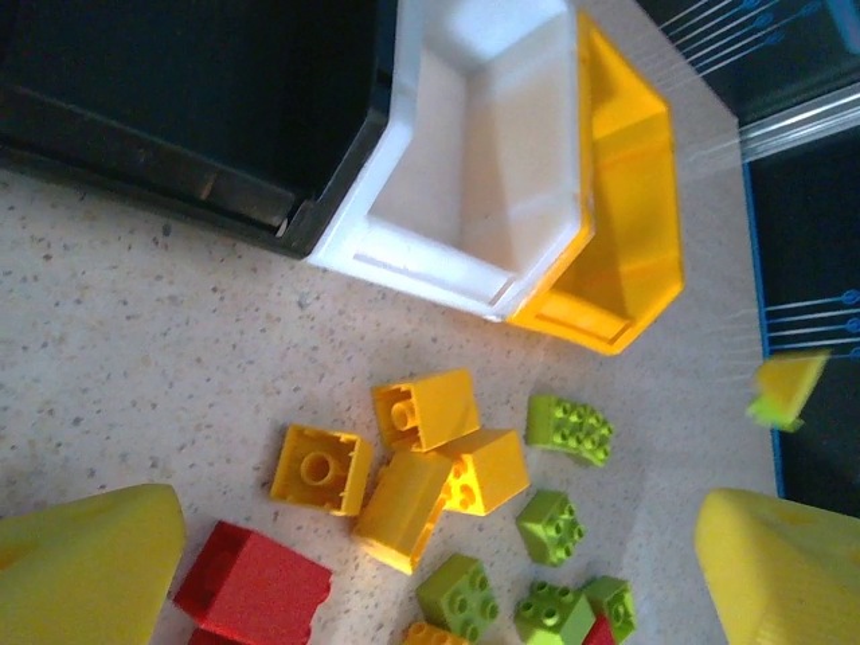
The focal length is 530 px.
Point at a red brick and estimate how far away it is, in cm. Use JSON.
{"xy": [253, 591], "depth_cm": 17.7}
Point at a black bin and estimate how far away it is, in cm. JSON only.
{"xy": [202, 188], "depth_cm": 18.1}
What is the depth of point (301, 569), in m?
0.189
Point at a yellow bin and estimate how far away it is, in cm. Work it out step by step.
Pixel: (625, 202)
Edges: (585, 345), (646, 83)
Apparent size = sqrt((646 - 585)^2 + (345 - 83)^2) = 269 px
True size: about 18.0 cm
Distance = focal length * true size / apparent size = 530 * 18.0 / 269 = 35.5 cm
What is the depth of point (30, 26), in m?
0.183
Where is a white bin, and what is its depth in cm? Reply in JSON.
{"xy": [405, 257], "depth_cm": 23.6}
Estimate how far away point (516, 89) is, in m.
0.307
